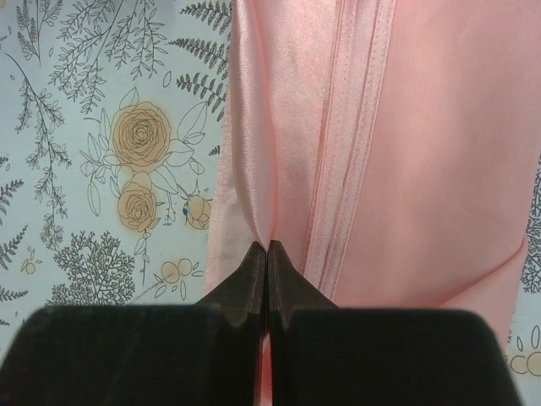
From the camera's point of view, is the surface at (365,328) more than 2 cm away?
Yes
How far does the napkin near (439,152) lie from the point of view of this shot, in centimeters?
14.7 cm
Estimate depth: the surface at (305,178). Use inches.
6.3 in
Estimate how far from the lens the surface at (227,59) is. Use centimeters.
17.7 cm
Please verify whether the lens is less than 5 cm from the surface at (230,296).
No
